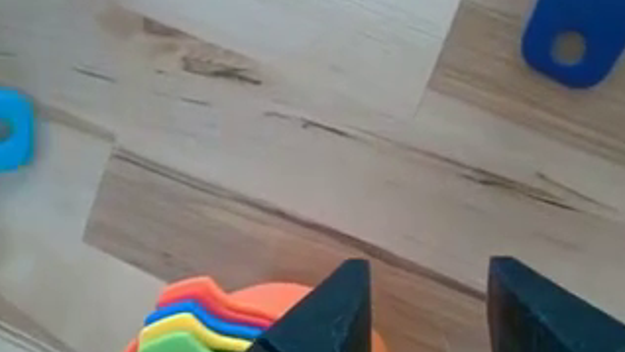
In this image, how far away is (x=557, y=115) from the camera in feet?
0.66

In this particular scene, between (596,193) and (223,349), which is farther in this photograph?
(596,193)

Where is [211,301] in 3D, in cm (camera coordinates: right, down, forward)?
(-2.7, 3.4, 17.6)

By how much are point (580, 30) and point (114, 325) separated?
0.646ft

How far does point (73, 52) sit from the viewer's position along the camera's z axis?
9.80 inches

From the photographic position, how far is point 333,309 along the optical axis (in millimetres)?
83

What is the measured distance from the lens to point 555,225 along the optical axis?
0.20 m

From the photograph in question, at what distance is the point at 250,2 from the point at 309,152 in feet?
0.19

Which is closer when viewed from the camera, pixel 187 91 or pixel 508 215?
pixel 508 215

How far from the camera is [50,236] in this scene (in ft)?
0.84

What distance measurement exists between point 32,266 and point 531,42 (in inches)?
8.04

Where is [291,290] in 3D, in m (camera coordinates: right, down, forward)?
(-0.006, 0.037, 0.208)

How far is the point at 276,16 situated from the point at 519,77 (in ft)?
0.28

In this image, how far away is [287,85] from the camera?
0.23 m

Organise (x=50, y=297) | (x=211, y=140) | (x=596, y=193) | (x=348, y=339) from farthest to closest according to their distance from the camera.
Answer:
(x=50, y=297) > (x=211, y=140) > (x=596, y=193) > (x=348, y=339)

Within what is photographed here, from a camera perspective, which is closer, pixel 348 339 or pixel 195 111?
pixel 348 339

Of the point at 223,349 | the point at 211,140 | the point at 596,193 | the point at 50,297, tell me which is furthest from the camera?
the point at 50,297

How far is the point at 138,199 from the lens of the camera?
0.802 ft

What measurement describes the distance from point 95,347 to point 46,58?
4.41 inches

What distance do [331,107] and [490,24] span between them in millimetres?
60

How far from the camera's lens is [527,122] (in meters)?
0.20

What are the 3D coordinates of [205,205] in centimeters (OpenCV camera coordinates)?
(-3.8, 1.1, 23.7)

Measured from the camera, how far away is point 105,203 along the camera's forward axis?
0.25 metres
